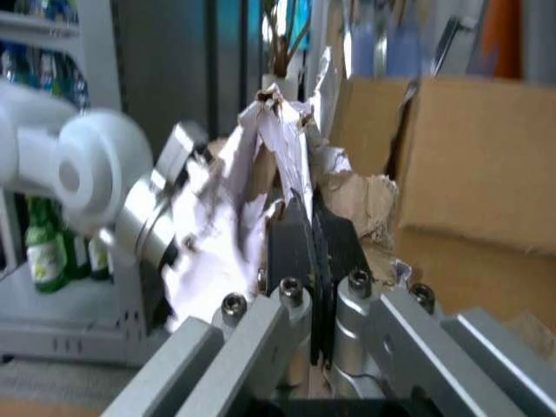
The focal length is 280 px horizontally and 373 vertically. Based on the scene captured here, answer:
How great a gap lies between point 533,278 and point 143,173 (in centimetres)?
59.7

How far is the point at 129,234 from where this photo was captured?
0.287 meters

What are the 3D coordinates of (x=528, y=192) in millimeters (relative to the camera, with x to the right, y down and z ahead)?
(372, -20, 403)

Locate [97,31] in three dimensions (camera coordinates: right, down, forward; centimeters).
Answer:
(-29.9, -22.7, 46.8)

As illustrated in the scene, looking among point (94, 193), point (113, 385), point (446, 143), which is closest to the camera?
point (94, 193)

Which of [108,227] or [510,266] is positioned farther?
[510,266]

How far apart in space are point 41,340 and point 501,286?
0.922 metres

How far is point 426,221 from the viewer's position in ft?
1.424

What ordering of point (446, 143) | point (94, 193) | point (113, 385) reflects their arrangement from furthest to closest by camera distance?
1. point (113, 385)
2. point (446, 143)
3. point (94, 193)

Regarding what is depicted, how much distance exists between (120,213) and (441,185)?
1.421 ft

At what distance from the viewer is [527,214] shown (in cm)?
40.8

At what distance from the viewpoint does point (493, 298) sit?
473 millimetres

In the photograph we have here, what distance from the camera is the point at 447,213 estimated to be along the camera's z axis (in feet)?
1.398

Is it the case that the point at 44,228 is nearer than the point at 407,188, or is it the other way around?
the point at 407,188

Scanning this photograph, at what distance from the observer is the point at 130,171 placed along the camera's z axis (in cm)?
29.1

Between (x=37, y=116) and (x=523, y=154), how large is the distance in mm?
617

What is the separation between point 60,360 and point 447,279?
0.816m

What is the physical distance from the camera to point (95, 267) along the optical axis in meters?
0.724

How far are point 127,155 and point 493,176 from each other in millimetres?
490

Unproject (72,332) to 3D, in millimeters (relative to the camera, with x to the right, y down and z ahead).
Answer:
(-445, 201, 610)

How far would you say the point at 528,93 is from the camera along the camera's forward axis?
1.266 feet

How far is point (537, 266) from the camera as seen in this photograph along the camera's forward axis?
0.444 m

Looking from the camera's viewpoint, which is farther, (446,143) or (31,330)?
(31,330)
